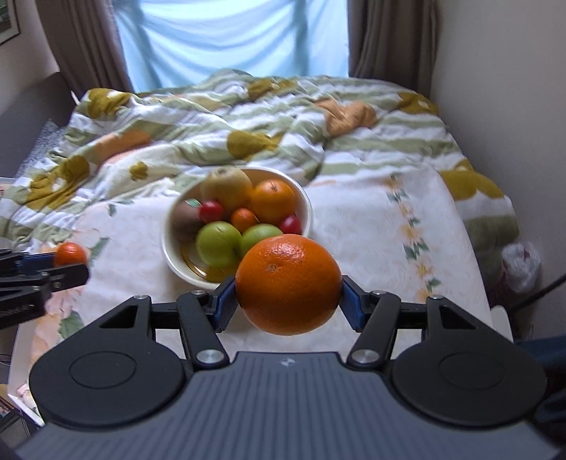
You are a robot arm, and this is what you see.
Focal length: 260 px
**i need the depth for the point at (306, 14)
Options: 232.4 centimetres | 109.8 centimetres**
109.8 centimetres

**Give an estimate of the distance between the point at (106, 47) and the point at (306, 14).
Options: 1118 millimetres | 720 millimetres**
1118 millimetres

